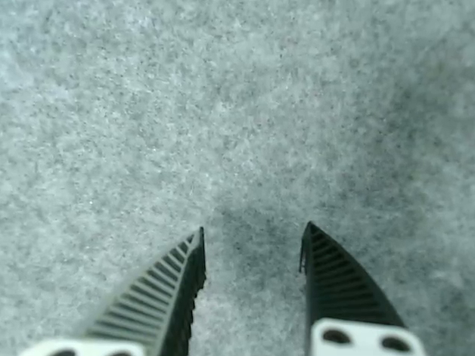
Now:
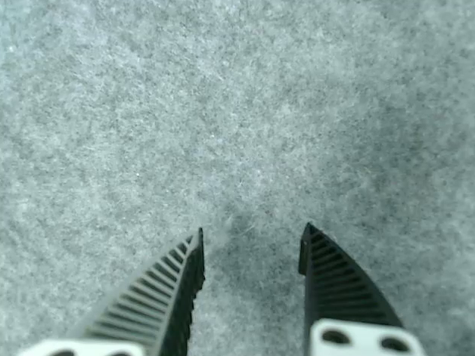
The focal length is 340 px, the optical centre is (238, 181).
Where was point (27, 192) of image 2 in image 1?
out of view
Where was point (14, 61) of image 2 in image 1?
out of view
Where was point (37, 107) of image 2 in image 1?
out of view
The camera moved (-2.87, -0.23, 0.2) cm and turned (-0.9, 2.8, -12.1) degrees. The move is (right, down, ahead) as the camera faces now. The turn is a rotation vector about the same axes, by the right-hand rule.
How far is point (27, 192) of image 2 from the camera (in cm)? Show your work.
Match in image 1: out of view, so can't triangulate
Estimated depth ≈ 14.4 cm
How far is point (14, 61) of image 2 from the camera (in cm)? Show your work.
Match in image 1: out of view, so can't triangulate
Estimated depth ≈ 14.1 cm
